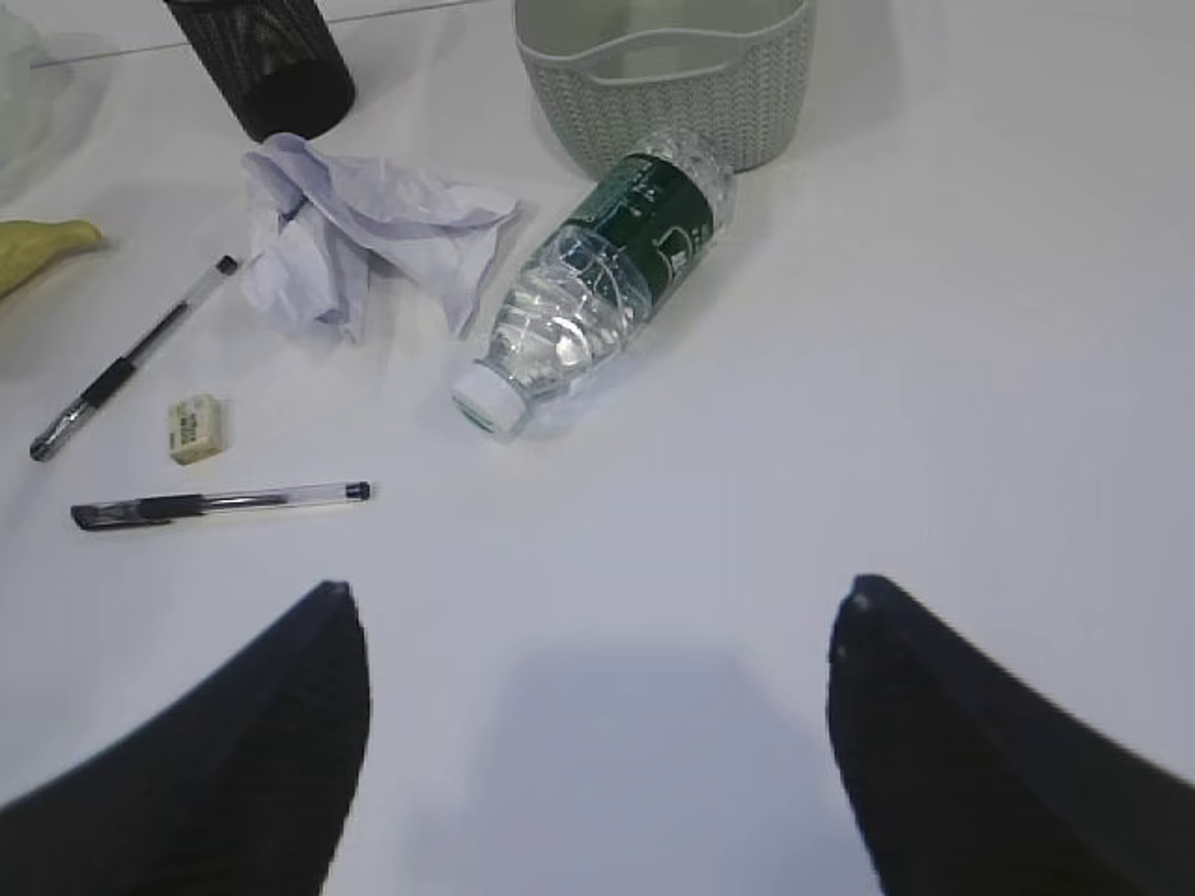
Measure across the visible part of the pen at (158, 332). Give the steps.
Actual size: about 14.9 cm
Edge pixels: (33, 458), (232, 259)
Size in the image = sqrt((232 - 33)^2 + (458 - 259)^2) = 281 px
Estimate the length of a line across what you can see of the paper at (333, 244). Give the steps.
Actual size: about 11.9 cm
Edge pixels: (250, 222), (479, 284)
Size in the image = sqrt((479 - 250)^2 + (284 - 222)^2) = 237 px
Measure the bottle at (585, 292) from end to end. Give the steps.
Actual size: about 17.6 cm
Edge pixels: (473, 420), (712, 150)
Size in the image = sqrt((712 - 473)^2 + (420 - 150)^2) = 361 px
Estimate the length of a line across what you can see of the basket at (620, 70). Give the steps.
Actual size: about 13.6 cm
Edge pixels: (534, 88), (805, 88)
Size in the image = 805 - 534 = 271 px
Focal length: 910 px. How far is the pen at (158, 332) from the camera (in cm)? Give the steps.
Depth = focal length * actual size / size in the image = 910 * 14.9 / 281 = 48.3 cm
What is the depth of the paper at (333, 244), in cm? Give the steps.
Depth = focal length * actual size / size in the image = 910 * 11.9 / 237 = 45.7 cm
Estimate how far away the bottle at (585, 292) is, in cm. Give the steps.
Depth = focal length * actual size / size in the image = 910 * 17.6 / 361 = 44.4 cm
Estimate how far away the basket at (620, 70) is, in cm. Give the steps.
Depth = focal length * actual size / size in the image = 910 * 13.6 / 271 = 45.7 cm
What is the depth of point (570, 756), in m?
0.347
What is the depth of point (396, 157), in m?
0.569
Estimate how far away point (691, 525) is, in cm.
38.9
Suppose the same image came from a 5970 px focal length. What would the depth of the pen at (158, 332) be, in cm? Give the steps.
Depth = focal length * actual size / size in the image = 5970 * 14.9 / 281 = 316.6 cm
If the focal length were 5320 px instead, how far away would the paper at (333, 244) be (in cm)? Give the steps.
Depth = focal length * actual size / size in the image = 5320 * 11.9 / 237 = 267.1 cm
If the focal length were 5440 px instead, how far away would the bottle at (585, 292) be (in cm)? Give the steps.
Depth = focal length * actual size / size in the image = 5440 * 17.6 / 361 = 265.2 cm
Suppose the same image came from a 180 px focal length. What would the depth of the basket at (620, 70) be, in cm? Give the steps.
Depth = focal length * actual size / size in the image = 180 * 13.6 / 271 = 9.0 cm
